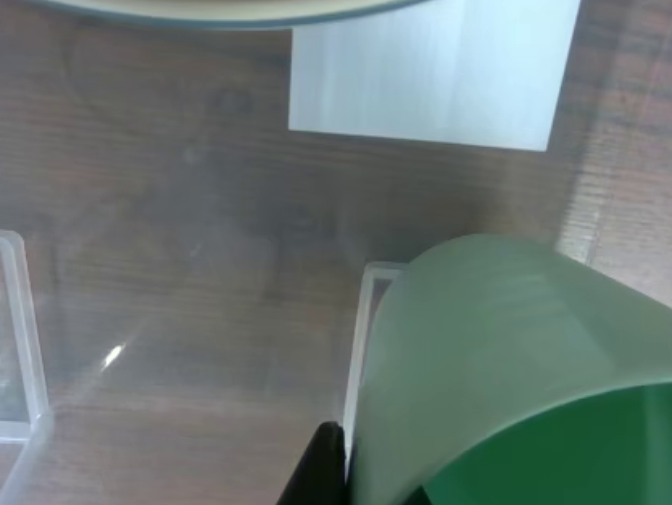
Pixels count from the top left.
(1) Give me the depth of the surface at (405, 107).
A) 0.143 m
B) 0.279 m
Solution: A
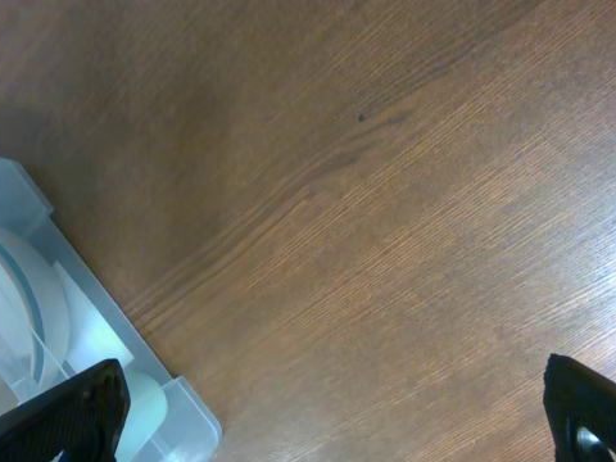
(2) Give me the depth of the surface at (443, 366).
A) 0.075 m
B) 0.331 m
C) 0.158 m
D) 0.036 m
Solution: B
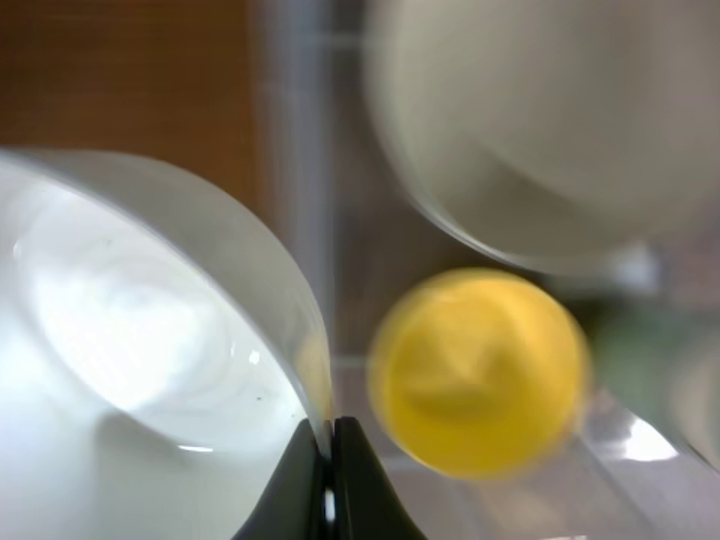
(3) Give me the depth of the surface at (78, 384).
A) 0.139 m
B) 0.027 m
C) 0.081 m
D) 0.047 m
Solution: A
